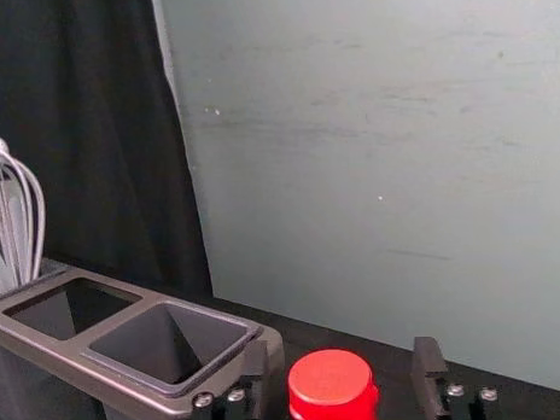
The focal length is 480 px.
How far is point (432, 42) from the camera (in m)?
0.642
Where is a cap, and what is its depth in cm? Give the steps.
Position in the image: (331, 386)
Endpoints: (289, 403), (378, 403)
Size in the image = 378 - 289 = 89 px
Real size ~ 3.1 cm
Depth = focal length * real size / size in the image = 480 * 3.1 / 89 = 16.7 cm
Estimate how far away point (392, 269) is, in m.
0.785
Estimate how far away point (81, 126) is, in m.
0.855
